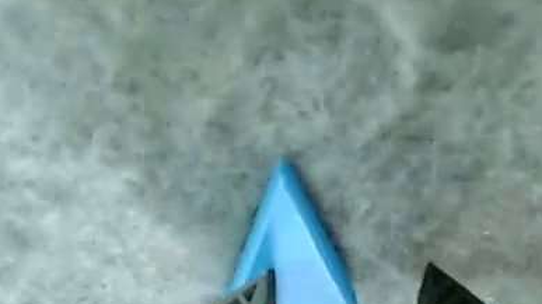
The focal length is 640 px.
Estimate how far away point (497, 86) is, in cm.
10.9
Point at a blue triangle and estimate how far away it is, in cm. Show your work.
Location: (293, 255)
Edge pixels: (229, 282), (328, 231)
Span in pixels = √((328 - 229)² + (282 - 231)²) = 111 px
Real span ≈ 2.1 cm
Depth = focal length · real span / span in pixels = 640 · 2.1 / 111 = 12.1 cm
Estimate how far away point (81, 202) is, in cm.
11.2
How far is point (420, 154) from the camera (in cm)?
11.4
